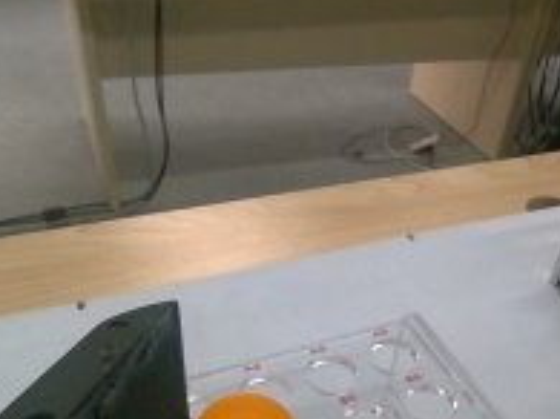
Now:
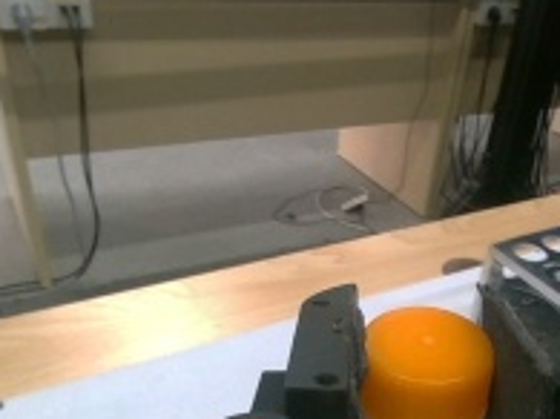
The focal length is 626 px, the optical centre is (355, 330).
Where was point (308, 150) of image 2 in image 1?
[381, 86]
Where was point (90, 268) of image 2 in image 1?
[157, 194]
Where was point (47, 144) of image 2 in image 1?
[122, 65]
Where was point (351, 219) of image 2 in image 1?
[419, 160]
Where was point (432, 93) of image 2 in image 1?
[516, 29]
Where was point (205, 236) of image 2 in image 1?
[271, 169]
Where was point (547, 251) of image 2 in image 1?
out of view
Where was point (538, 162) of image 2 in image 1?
out of view
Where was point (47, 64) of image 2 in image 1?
out of view
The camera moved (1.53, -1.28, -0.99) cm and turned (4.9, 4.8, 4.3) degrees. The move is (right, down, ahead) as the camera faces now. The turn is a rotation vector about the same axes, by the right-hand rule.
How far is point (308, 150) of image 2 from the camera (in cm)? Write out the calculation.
In image 1: (381, 86)
Lens distortion: small
Without the rotation = (381, 86) rotated by (-4.9, -4.8, -4.3) degrees = (313, 146)
Disparity in x = 313 - 308 = 5 px, too small to triangulate
Estimated depth ≈ 241.5 cm
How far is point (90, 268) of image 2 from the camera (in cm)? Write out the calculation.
In image 1: (157, 194)
Lens distortion: small
Without the rotation = (157, 194) rotated by (-4.9, -4.8, -4.3) degrees = (93, 263)
Disparity in y = 263 - 268 = -5 px, too small to triangulate
Estimated depth ≈ 163.1 cm
